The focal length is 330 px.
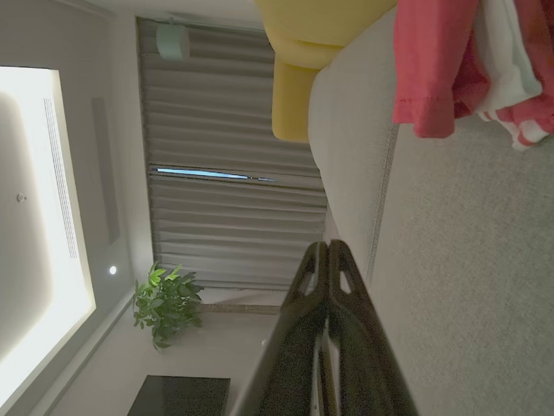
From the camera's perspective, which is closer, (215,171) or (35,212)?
(35,212)

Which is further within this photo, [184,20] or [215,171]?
[215,171]

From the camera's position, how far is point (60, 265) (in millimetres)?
3298

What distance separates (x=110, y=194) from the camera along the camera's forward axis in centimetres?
380.8

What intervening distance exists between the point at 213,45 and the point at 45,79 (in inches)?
57.99

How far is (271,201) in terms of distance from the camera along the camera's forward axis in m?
3.991

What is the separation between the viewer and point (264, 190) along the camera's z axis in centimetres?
395.0

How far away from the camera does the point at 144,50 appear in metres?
3.558

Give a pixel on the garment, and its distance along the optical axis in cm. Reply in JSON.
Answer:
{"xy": [485, 41], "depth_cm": 14.7}

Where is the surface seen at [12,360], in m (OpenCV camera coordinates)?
(-2.076, 1.205, 2.788)

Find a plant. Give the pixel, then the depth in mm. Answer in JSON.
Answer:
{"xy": [163, 302], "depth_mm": 3416}

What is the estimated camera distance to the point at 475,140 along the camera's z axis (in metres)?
0.198

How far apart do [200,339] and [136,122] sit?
7.700 ft

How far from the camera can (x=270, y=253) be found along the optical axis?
13.825ft

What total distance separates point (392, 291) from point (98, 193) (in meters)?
3.783

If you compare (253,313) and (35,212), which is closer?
(35,212)

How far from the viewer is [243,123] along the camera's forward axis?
3.706 meters

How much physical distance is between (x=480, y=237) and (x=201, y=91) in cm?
376.1

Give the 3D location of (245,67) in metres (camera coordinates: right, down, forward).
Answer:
(-0.305, -1.424, 3.527)
